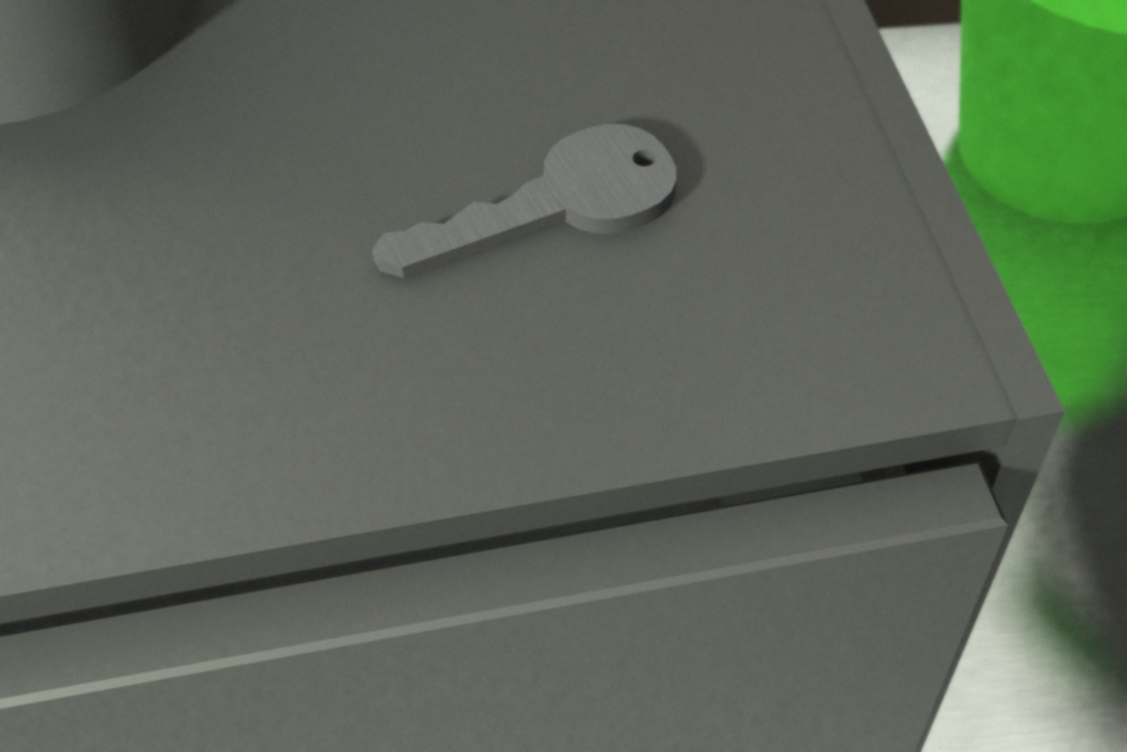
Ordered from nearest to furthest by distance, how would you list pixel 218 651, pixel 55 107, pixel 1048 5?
pixel 218 651, pixel 55 107, pixel 1048 5

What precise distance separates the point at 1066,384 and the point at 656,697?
1.403 ft

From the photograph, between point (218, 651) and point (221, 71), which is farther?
point (221, 71)

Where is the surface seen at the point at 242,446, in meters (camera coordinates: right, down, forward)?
(-0.049, 0.011, 0.227)

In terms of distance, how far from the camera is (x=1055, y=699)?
54.5 centimetres

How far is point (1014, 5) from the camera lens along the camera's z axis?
0.597m

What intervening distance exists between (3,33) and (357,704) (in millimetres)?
129

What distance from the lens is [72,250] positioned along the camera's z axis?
252mm

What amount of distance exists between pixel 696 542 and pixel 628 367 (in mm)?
29

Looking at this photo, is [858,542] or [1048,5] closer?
[858,542]

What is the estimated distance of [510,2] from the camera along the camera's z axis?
28.8 centimetres

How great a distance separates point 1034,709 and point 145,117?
402 millimetres

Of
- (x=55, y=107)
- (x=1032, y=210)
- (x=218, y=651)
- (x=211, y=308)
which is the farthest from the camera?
(x=1032, y=210)

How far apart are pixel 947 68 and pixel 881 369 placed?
0.556m

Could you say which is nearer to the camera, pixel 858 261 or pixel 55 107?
pixel 858 261

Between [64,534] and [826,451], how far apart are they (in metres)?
0.113

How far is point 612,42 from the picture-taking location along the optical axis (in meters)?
0.281

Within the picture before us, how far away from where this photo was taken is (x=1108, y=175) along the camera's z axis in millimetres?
651

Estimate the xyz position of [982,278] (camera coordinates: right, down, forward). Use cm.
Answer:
(6.8, -1.6, 24.4)

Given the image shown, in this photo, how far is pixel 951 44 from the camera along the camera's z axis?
760mm

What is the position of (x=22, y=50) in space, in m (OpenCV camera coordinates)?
(-0.094, -0.056, 0.260)

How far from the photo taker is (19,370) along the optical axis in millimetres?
237

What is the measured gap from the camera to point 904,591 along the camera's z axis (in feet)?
0.785
